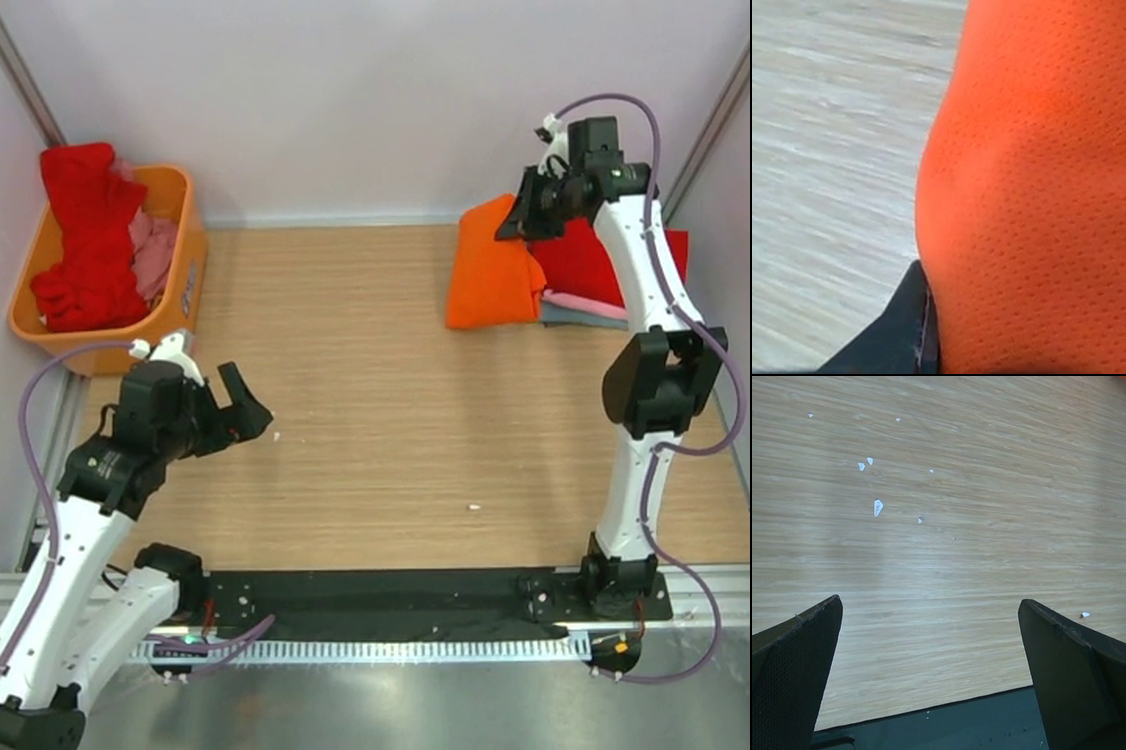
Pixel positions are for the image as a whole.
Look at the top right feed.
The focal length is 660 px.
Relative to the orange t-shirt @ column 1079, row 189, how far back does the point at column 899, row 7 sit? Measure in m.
0.29
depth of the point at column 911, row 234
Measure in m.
0.41
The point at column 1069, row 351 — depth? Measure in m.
0.09
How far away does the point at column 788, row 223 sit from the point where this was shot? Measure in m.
0.46
